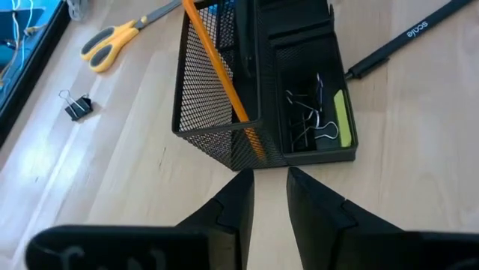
Input: To get the black binder clip at (78, 109) centred in the shot as soon as possible, should the camera turn right or left?
Output: left
Input: If this photo were flipped horizontally, which side of the black pen at (378, 58) would the black binder clip at (78, 109) appear on, right or left?
Output: right
